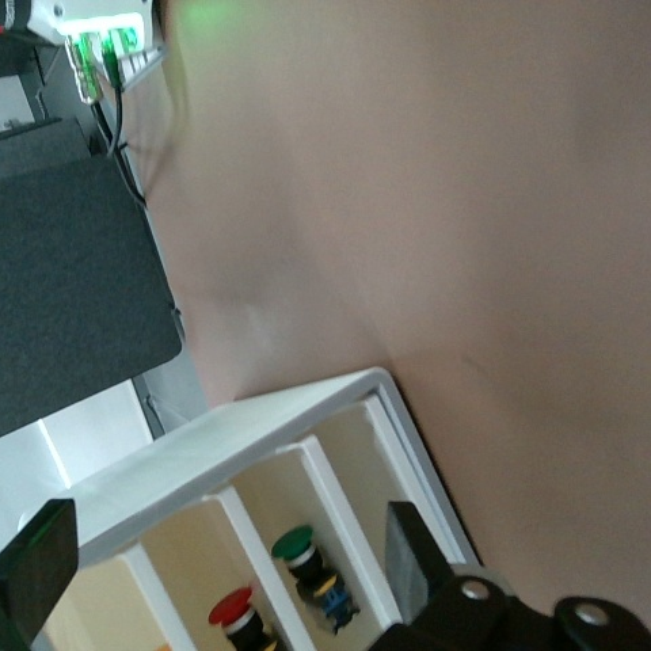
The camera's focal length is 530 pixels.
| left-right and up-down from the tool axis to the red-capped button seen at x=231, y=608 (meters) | left by 0.015, down by 0.163 |
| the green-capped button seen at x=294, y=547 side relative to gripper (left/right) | right |
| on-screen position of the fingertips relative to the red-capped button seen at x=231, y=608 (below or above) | above |
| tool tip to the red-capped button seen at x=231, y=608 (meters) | 0.268 |
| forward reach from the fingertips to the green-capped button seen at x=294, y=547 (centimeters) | 24.1 |
